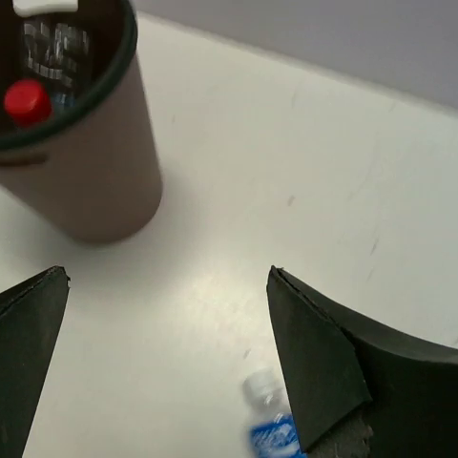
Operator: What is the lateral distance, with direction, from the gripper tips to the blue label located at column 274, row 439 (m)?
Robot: Right by 0.088 m.
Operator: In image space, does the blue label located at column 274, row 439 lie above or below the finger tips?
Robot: Below.
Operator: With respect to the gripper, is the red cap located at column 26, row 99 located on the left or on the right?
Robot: Left.
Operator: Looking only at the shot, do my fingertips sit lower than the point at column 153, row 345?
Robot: No.
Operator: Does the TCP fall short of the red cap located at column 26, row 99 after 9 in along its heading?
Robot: No.
